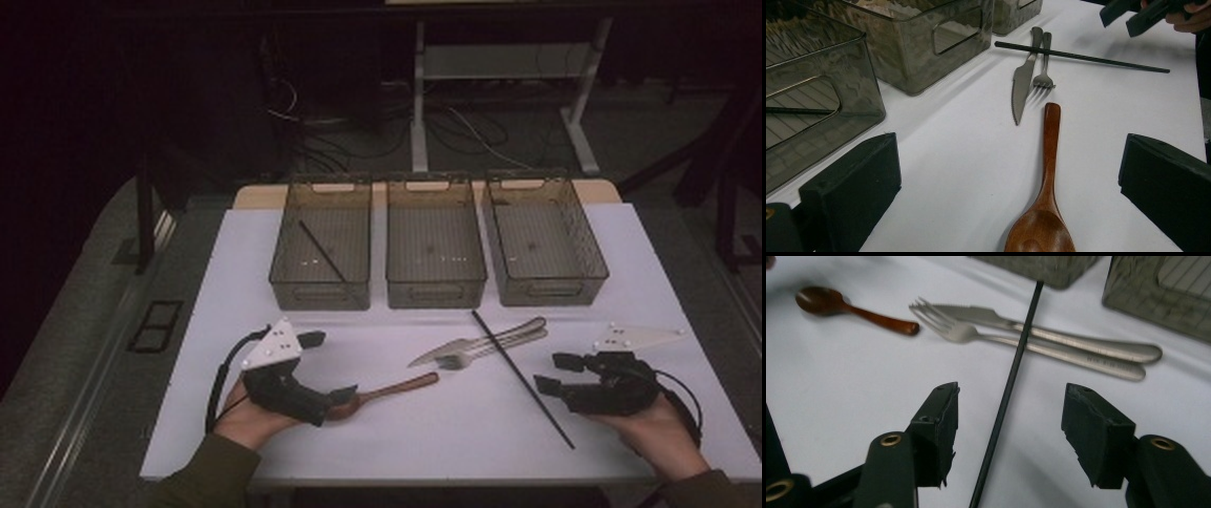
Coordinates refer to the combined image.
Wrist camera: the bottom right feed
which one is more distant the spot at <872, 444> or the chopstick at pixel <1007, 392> chopstick at pixel <1007, 392>
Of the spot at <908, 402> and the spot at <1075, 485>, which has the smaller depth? spot at <1075, 485>
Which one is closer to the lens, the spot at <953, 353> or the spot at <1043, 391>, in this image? spot at <1043, 391>
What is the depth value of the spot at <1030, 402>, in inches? 6.2
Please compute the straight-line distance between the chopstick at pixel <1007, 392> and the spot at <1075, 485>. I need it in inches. 2.8
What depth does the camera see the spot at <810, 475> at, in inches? 6.2
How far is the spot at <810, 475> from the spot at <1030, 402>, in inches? 6.4
